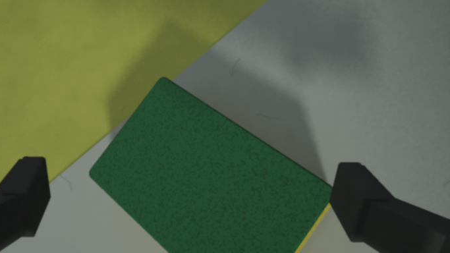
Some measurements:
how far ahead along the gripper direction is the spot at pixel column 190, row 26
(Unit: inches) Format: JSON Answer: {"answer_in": 6}
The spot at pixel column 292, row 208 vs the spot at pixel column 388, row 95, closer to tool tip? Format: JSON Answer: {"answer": "spot at pixel column 292, row 208"}
